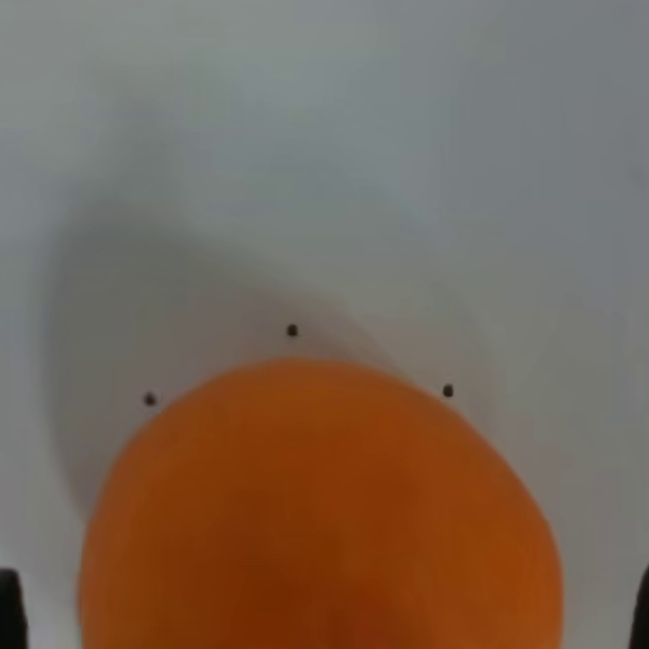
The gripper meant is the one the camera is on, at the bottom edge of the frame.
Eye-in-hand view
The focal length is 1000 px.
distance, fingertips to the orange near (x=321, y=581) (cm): 2.1
